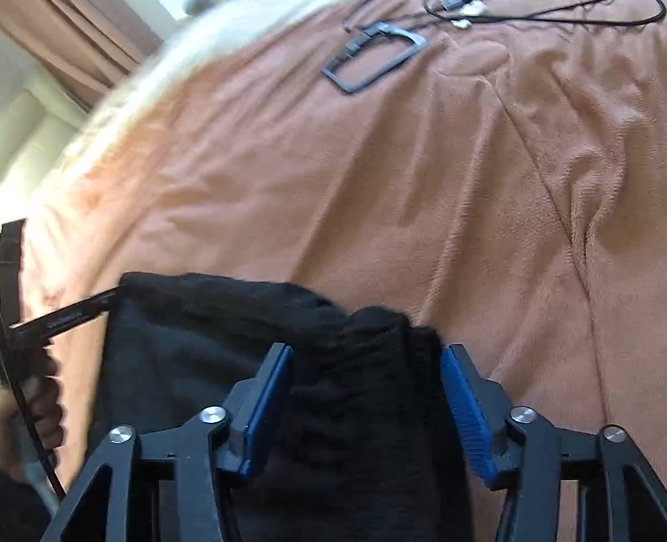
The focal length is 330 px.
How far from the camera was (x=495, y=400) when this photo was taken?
84 millimetres

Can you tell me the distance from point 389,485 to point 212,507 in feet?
0.34

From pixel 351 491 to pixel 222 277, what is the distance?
0.507ft

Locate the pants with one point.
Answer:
[349,386]

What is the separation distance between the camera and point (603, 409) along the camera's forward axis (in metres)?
0.10

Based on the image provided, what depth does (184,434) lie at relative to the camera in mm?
74

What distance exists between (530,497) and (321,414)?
118mm

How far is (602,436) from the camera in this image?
6.0cm

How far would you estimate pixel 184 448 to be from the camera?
0.227 ft

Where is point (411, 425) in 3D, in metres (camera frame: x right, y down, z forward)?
(0.035, 0.072, 0.142)

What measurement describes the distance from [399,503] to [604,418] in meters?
0.10

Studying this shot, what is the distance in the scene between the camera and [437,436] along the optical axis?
0.14m

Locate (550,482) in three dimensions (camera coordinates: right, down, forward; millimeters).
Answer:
(45, 47, 51)

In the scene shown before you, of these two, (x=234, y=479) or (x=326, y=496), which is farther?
(x=326, y=496)

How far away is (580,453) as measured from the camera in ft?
0.19

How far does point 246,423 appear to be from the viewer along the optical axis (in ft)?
0.26

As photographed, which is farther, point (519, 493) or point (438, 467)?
point (438, 467)
